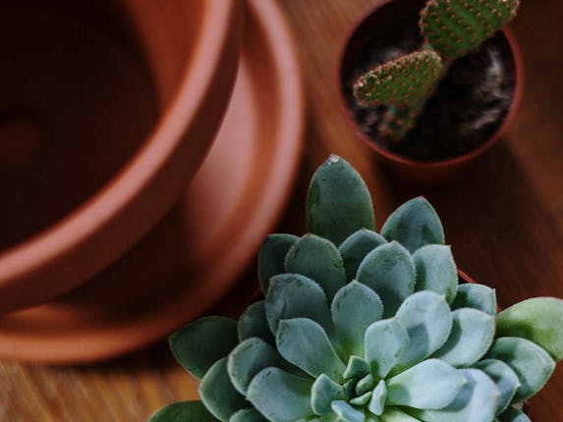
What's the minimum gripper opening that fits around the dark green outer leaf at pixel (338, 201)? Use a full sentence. A gripper closing on the dark green outer leaf at pixel (338, 201) needs an opening of about 0.019 m.
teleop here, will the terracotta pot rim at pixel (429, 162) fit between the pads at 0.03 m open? no
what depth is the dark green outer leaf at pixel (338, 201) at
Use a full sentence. Measured from the camera, the dark green outer leaf at pixel (338, 201) is 0.471 m away.
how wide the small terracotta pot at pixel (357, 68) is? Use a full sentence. The small terracotta pot at pixel (357, 68) has a width of 0.061 m.
